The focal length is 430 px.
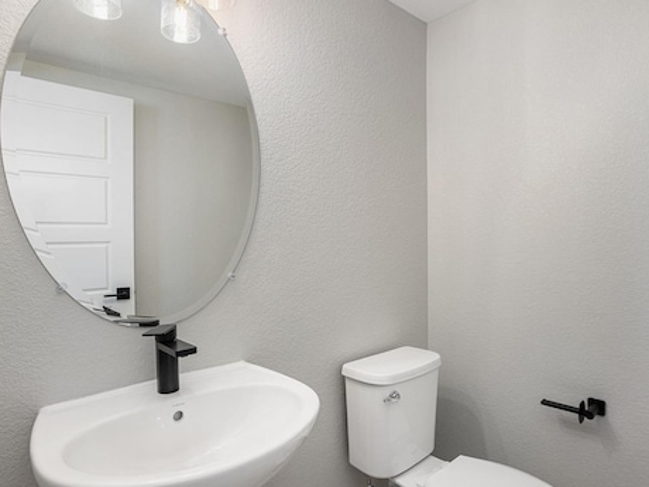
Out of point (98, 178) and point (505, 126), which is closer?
point (98, 178)

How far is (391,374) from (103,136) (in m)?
1.13

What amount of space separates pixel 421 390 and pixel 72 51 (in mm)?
1486

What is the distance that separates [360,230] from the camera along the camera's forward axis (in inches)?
66.0

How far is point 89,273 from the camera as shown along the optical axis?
108 centimetres

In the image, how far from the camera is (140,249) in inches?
46.2

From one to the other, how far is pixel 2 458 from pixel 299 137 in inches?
45.9

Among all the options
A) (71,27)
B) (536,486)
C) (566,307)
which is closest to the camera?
(71,27)

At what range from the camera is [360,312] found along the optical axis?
168 cm

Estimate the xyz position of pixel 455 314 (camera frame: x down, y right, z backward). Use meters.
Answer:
(0.31, 0.58, -1.87)

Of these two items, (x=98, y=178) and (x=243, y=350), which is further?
(x=243, y=350)

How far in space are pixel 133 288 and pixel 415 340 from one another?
1.23 meters

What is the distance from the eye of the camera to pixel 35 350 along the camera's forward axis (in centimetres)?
101

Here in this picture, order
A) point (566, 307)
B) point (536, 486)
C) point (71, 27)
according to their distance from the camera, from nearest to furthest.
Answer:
point (71, 27) → point (536, 486) → point (566, 307)

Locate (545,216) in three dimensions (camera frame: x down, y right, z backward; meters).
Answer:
(-0.10, 0.84, -1.59)

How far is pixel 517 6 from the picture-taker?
5.47 feet

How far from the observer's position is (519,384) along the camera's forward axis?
1.66 m

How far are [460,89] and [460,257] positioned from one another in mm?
732

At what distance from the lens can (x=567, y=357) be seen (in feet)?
5.03

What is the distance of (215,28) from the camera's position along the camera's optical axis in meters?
1.29

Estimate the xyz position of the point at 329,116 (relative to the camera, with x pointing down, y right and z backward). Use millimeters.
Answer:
(-466, 21, -1574)

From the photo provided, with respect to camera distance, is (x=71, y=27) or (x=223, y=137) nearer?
(x=71, y=27)

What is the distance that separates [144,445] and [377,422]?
768 mm
